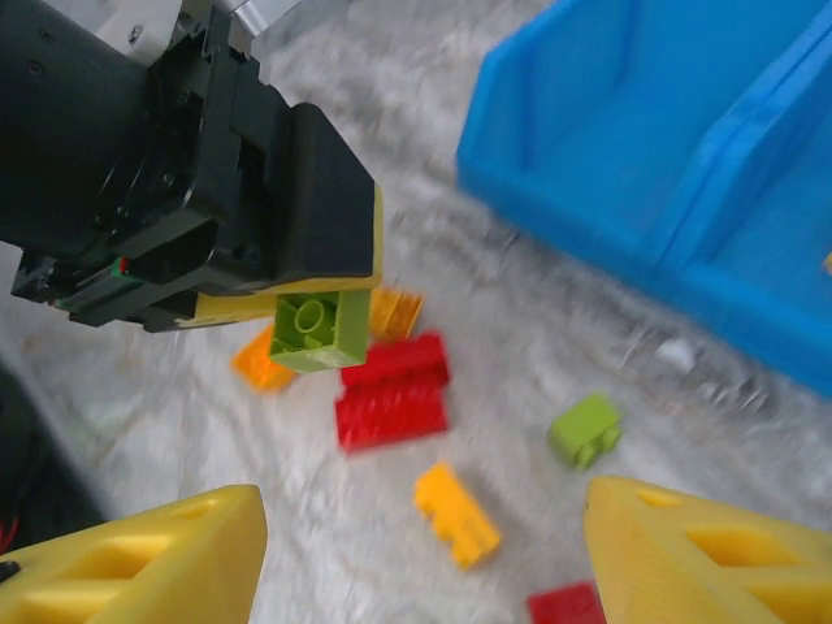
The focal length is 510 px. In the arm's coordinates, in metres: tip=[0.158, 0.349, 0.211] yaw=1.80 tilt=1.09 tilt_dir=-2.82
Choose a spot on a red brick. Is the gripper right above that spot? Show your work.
Red brick: at (391, 390)
Going straight down, the gripper lands at: (488, 615)
Gap right in the image ~ -0.044 m
Gap up in the image ~ 0.113 m
Image right, in the arm's axes = (cos(yaw), sin(yaw)) = (cos(1.80), sin(1.80)) = (-0.227, 0.974)
Image up, in the arm's axes = (-sin(yaw), cos(yaw)) = (-0.974, -0.227)
Move = gap right * image right + gap up * image up = -0.044 * (-0.227, 0.974) + 0.113 * (-0.974, -0.227) = (-0.100, -0.069) m
Goal = tip + move = (0.158, 0.349) + (-0.100, -0.069) = (0.058, 0.280) m
Length of the move = sqrt((-0.100)**2 + (-0.069)**2) = 0.121 m
Lined up (within 0.02 m)? 0.121 >= 0.02, so no
